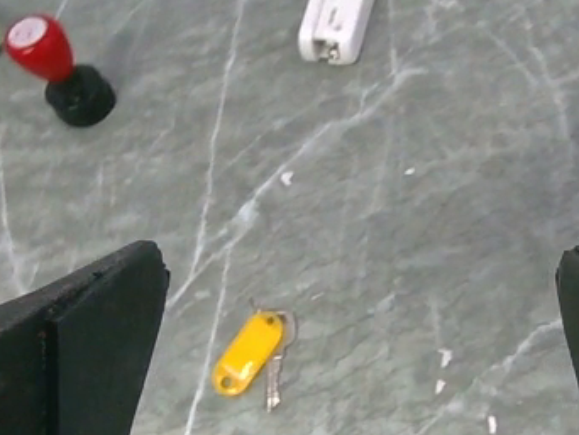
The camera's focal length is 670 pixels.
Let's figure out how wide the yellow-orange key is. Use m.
0.023

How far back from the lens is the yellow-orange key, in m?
0.358

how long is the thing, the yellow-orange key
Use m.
0.051

